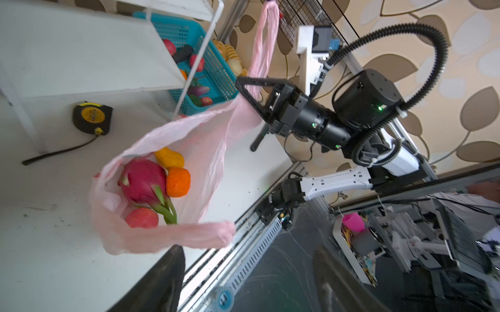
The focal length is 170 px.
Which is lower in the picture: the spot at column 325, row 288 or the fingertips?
the spot at column 325, row 288
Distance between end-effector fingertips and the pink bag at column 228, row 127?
0.23 m
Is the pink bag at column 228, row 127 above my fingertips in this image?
yes
